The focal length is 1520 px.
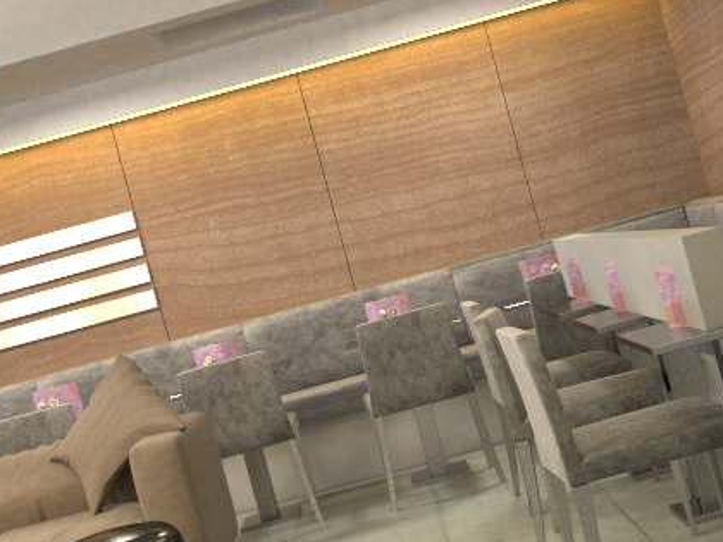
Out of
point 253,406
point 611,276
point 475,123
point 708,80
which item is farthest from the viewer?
point 475,123

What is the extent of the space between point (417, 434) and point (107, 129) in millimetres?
2171

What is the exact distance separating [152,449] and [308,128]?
9.70 feet

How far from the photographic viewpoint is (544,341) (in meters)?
6.14

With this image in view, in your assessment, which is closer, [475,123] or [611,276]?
[611,276]

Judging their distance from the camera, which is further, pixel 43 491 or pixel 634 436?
pixel 43 491

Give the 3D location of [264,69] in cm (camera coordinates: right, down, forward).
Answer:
(-47, -98, 739)

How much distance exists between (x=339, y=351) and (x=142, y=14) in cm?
201

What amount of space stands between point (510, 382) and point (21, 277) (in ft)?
12.2

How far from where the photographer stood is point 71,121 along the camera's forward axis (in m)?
7.40

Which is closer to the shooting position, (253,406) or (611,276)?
(611,276)

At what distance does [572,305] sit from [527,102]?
225cm

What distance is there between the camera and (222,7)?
6356mm

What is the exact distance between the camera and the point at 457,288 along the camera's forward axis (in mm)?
7415

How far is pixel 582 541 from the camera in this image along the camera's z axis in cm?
474

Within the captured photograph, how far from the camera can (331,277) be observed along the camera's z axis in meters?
7.59

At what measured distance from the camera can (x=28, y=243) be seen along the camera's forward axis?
24.9 ft

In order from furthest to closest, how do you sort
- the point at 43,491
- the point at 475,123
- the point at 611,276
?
the point at 475,123 > the point at 43,491 > the point at 611,276

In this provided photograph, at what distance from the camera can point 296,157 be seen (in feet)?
24.9

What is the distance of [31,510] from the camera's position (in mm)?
5410

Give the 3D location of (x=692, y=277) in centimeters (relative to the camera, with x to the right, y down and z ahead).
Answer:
(78, 2, 362)

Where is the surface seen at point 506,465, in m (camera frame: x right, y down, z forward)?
(0.62, 0.83, 6.49)

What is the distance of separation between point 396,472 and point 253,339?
3.17ft
